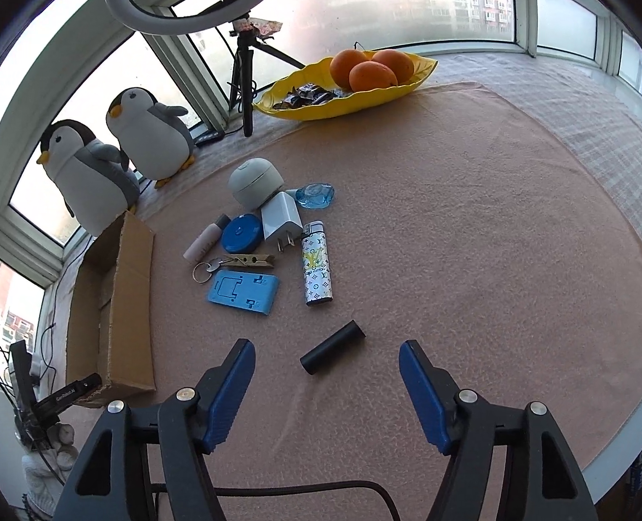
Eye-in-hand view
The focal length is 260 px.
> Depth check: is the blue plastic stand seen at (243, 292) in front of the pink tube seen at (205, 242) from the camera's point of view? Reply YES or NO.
YES
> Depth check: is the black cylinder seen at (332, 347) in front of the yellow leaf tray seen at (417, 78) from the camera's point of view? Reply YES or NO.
YES
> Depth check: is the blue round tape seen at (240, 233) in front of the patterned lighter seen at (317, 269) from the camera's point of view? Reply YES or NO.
NO
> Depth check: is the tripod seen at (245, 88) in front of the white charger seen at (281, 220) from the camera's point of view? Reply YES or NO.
NO
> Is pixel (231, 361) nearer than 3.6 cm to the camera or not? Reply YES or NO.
NO
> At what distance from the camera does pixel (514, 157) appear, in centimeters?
The z-distance from the camera to pixel (514, 157) is 22.9 cm.
